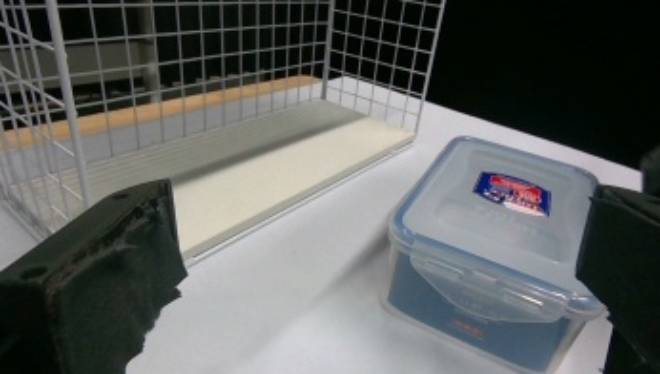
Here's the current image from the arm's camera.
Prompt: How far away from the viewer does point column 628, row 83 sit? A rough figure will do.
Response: 0.66m

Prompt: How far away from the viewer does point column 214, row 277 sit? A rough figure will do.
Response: 0.28m

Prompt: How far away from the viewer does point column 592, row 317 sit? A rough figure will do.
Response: 0.21m

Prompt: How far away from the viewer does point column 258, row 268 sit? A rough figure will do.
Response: 0.30m

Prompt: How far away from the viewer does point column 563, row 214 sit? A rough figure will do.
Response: 0.27m

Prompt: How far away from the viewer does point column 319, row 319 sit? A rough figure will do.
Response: 0.26m

